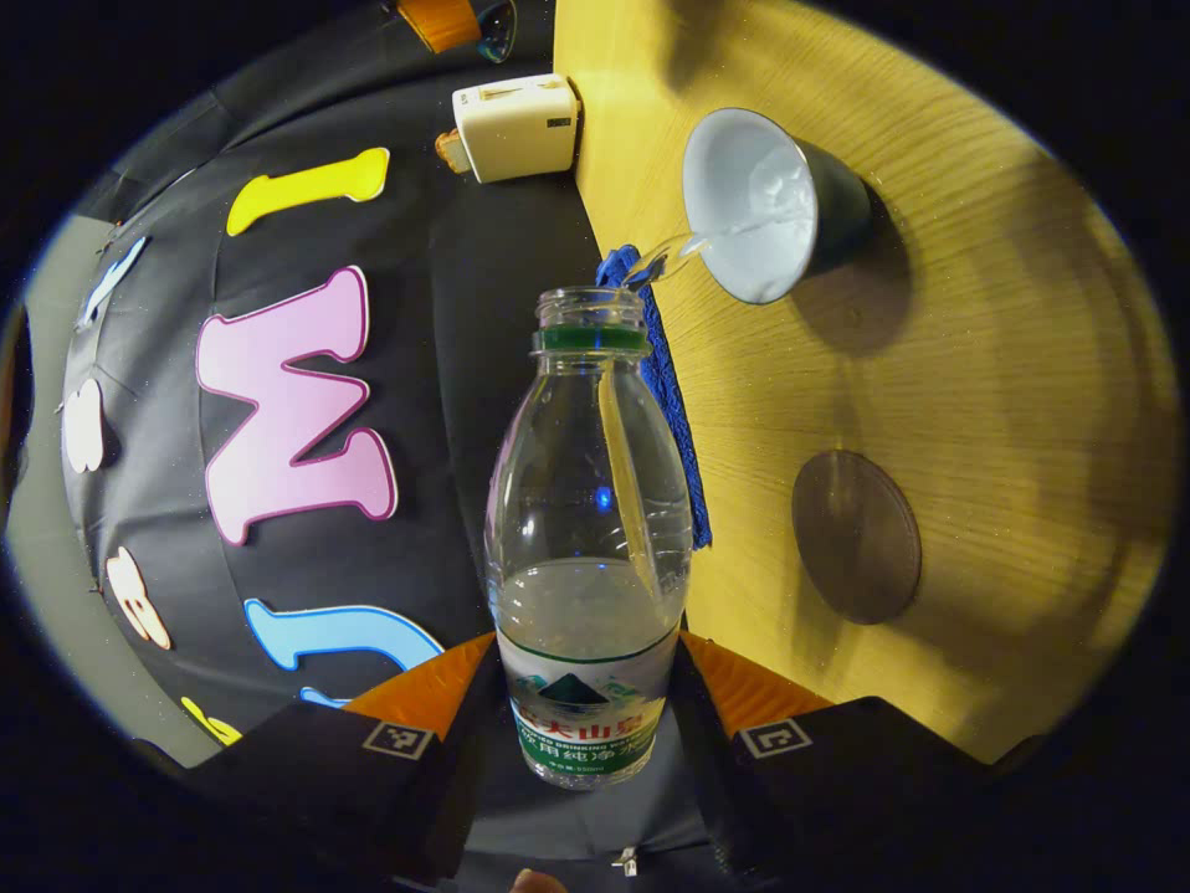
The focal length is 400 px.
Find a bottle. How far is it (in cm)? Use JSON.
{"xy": [589, 501], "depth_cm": 9.4}
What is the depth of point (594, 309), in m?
0.097
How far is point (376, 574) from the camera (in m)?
0.395
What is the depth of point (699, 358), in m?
0.279
